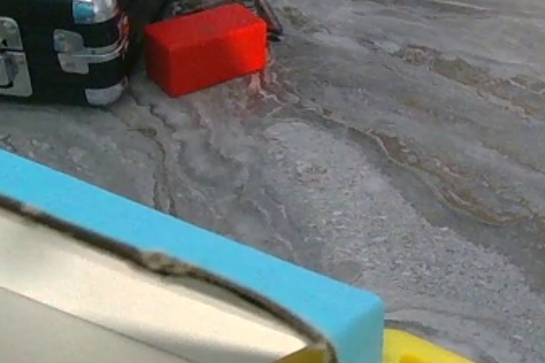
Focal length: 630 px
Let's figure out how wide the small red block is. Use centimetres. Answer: ~3.8 cm.
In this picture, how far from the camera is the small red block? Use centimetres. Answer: ~33.0 cm.
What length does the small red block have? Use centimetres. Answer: ~6.6 cm.
